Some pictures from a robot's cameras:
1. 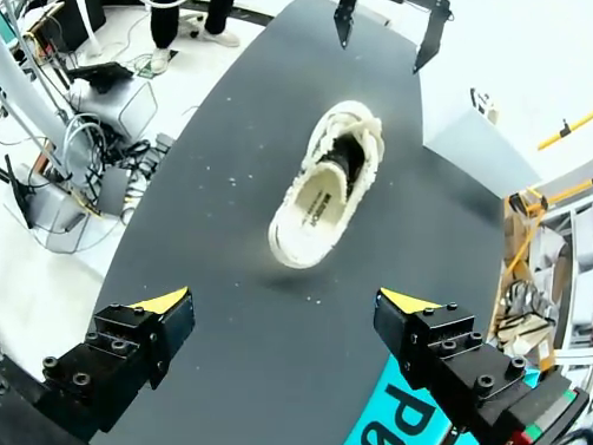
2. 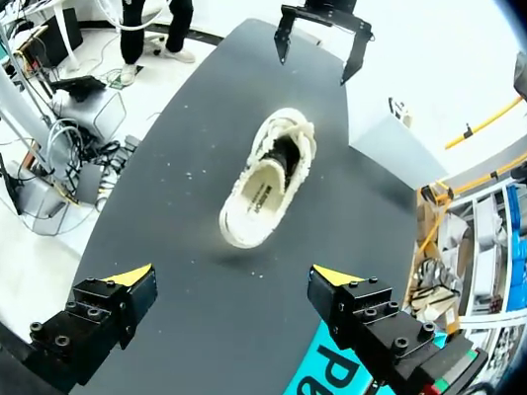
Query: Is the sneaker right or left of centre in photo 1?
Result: Left
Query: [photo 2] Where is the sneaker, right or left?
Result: Left
